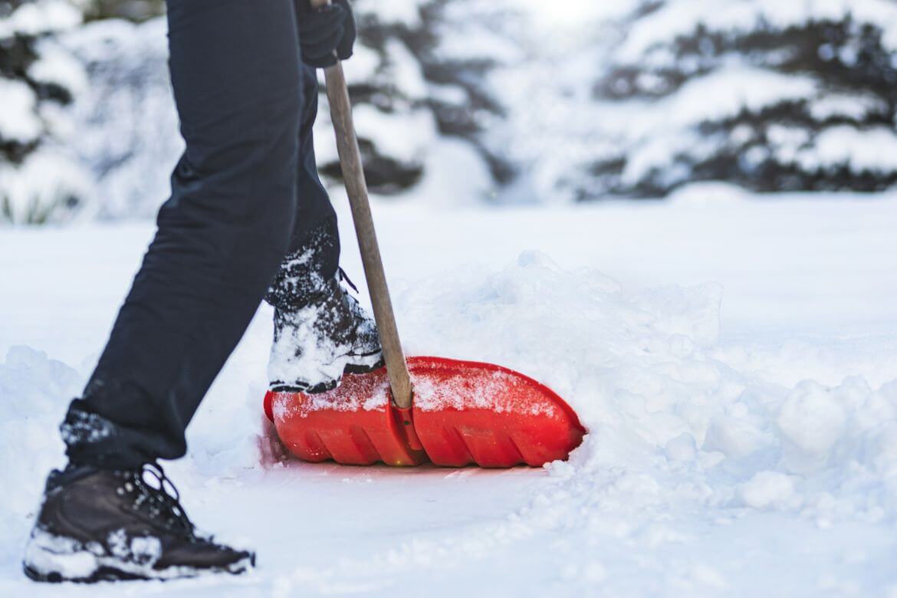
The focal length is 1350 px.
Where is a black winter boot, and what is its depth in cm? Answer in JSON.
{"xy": [120, 530], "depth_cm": 173.9}
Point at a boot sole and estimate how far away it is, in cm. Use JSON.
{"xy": [110, 567], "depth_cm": 174.0}
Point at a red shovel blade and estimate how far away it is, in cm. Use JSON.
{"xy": [439, 418], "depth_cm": 219.5}
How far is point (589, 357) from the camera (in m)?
2.24
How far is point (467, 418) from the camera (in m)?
2.18
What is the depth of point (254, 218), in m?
1.77
